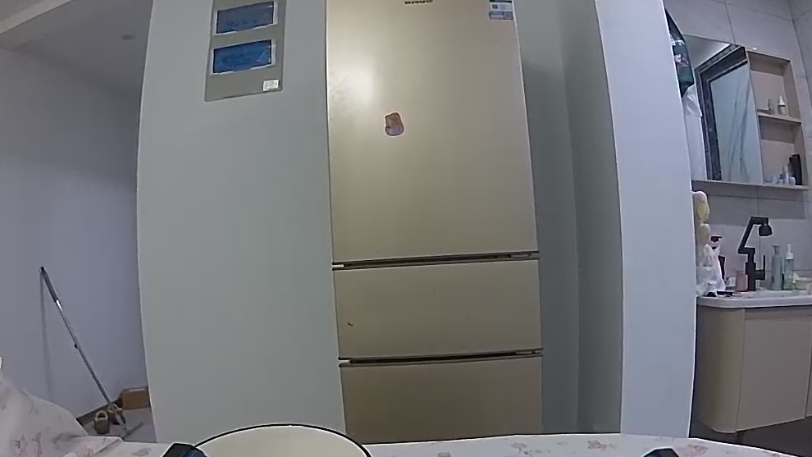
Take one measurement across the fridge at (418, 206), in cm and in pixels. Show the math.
True size ~ 51.5 cm
Opposite edges: (331, 210), (533, 202)
Apparent size = sqrt((533 - 331)**2 + (210 - 202)**2) = 202 px
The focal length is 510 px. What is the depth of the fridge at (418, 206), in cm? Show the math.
Distance from the camera = focal length * true size / apparent size = 510 * 51.5 / 202 = 130.0 cm
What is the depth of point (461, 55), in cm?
121.9
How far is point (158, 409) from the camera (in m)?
1.865
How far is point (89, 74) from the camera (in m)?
2.715
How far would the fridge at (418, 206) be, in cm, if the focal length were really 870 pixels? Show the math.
Distance from the camera = focal length * true size / apparent size = 870 * 51.5 / 202 = 221.8 cm
